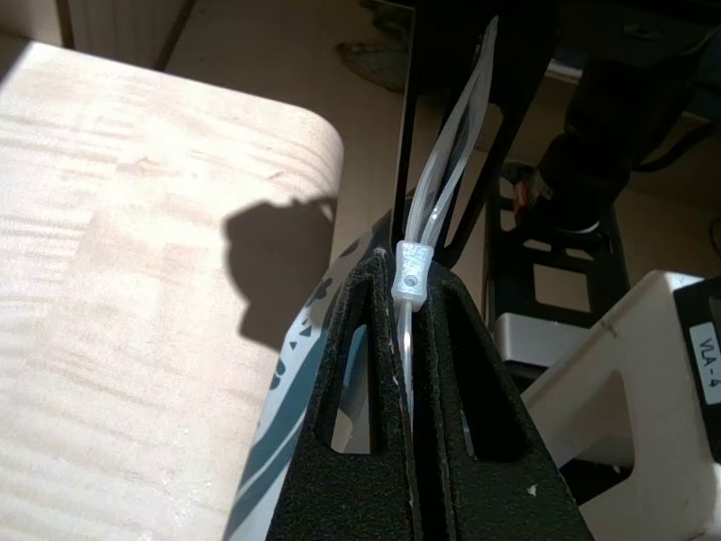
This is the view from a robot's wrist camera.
Which is at less depth: point (233, 426) or point (237, 53)?
point (233, 426)
Which is at less depth: point (132, 307) or point (138, 145)?
point (132, 307)
Which is at less depth: point (528, 317) or point (626, 500)?
point (626, 500)
Point (355, 192) is how far from the camera? Measure in cm. Just the number.
145.7
Distance from point (132, 307) to point (237, 53)? Measure in cm. Just the number.
148.7
Now find how far point (233, 426) is from point (138, 145). Measure in cm. Just the number.
18.5
